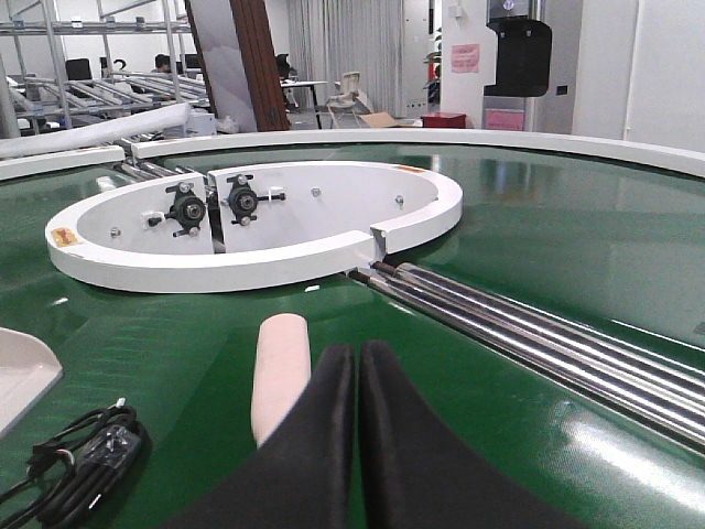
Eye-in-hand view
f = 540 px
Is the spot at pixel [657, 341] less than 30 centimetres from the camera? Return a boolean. False
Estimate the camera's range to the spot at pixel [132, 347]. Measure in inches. Around 20.3 inches.
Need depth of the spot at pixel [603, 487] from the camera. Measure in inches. Approximately 12.9 inches.
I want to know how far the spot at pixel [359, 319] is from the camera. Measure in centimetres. Roughly 55.2 centimetres.
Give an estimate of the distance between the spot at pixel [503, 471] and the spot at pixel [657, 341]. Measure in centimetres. ~23.1 centimetres
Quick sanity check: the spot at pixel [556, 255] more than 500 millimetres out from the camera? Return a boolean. True
